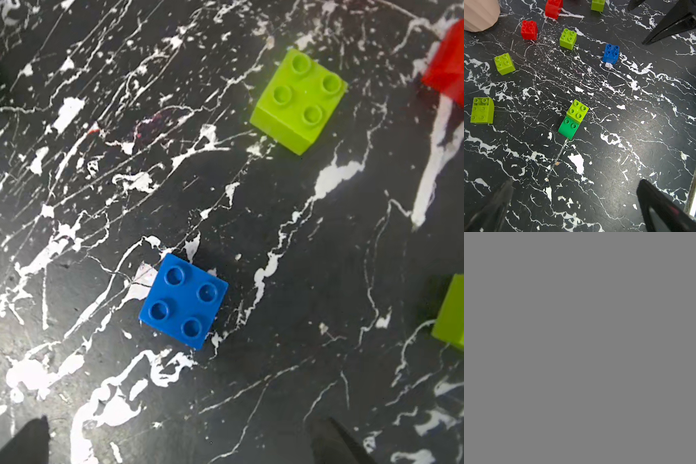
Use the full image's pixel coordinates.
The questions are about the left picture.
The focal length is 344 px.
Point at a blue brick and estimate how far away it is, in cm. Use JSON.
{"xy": [183, 300], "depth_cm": 15.5}
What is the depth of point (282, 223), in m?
0.175
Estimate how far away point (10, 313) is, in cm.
17.5
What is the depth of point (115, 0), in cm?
18.3
